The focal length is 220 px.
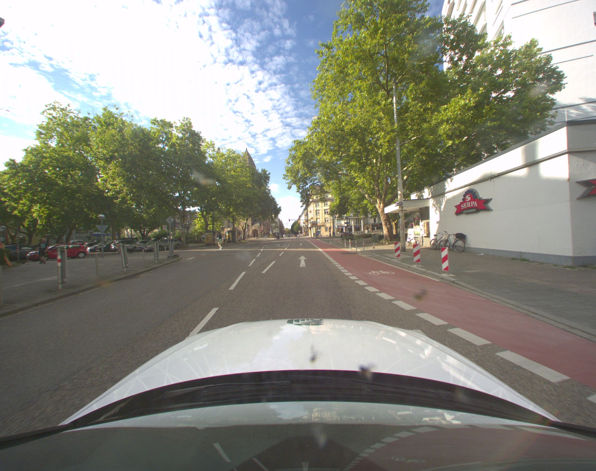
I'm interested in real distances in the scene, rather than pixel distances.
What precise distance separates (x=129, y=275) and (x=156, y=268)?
2.21m

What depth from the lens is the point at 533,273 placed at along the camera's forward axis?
6541 millimetres

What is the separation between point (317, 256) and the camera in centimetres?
1441

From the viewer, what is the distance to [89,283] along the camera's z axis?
738 centimetres

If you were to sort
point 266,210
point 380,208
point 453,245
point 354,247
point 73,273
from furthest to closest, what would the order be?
point 266,210, point 380,208, point 354,247, point 453,245, point 73,273

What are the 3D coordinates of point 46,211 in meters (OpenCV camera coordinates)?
(-40.17, -3.53, 35.00)

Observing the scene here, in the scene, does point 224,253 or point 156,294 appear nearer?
point 156,294

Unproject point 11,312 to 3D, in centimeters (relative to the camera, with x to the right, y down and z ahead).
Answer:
(-620, 166, 476)

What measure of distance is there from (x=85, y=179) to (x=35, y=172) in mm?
7668

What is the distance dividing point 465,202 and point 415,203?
14.0 feet

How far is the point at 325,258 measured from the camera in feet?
42.8

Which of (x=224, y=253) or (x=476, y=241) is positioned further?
(x=224, y=253)

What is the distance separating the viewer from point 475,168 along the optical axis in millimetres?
10965

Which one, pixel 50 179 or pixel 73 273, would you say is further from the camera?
pixel 50 179

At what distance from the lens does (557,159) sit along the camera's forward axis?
7.24 meters

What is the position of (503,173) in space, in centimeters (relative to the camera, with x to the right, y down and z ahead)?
(846, -251, 937)

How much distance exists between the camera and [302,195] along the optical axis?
28812 millimetres

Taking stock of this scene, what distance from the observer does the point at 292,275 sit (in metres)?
8.02

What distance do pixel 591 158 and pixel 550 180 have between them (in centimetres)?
100

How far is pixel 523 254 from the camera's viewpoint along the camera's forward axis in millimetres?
8584

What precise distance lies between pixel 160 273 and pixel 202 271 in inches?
67.6

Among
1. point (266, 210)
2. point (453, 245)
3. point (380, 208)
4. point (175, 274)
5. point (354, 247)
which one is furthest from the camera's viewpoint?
point (266, 210)

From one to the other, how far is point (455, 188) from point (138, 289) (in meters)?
15.5
